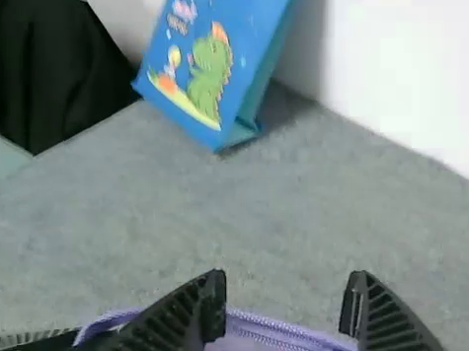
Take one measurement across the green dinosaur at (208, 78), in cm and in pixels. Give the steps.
True size ≈ 9.9 cm
Endpoints: (204, 112), (216, 29)
Apparent size = √((216 - 204)² + (112 - 29)²) = 84 px
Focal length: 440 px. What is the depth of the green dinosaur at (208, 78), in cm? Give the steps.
Depth = focal length · true size / apparent size = 440 · 9.9 / 84 = 51.9 cm
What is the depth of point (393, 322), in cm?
10.3
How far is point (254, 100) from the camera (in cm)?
52.0
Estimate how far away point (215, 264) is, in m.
0.435
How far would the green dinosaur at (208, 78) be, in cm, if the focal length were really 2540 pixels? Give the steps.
Depth = focal length · true size / apparent size = 2540 · 9.9 / 84 = 299.4 cm
